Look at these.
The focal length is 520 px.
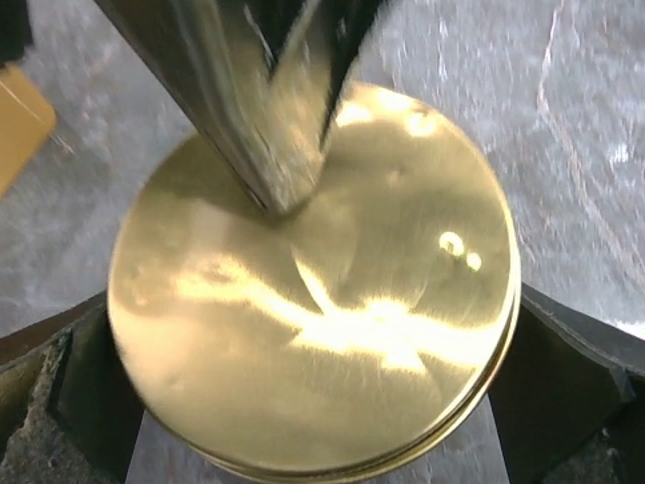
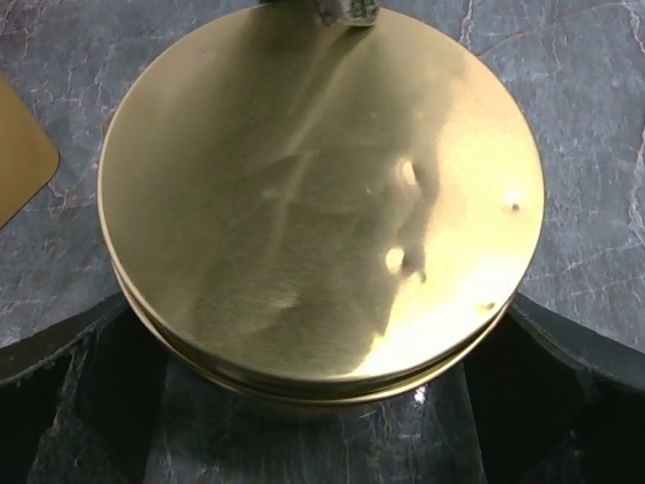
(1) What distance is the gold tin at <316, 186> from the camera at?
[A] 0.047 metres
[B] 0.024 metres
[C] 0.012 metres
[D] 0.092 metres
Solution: [D] 0.092 metres
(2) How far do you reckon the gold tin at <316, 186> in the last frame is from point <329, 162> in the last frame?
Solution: 0.006 metres.
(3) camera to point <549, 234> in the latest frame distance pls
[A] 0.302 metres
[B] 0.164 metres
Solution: [B] 0.164 metres
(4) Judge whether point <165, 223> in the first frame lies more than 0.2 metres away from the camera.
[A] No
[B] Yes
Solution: [A] No
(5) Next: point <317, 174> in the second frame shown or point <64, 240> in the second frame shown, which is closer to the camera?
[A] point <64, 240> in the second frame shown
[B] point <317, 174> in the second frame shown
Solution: [B] point <317, 174> in the second frame shown
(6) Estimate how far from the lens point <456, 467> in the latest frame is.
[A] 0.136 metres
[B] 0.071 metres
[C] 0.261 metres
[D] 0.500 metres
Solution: [A] 0.136 metres
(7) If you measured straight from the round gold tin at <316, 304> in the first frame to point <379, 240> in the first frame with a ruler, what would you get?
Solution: 0.017 metres.
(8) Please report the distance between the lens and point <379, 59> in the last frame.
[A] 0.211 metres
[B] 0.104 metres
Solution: [B] 0.104 metres
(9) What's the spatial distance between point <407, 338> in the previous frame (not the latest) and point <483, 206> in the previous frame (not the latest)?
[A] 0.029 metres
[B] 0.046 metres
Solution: [A] 0.029 metres
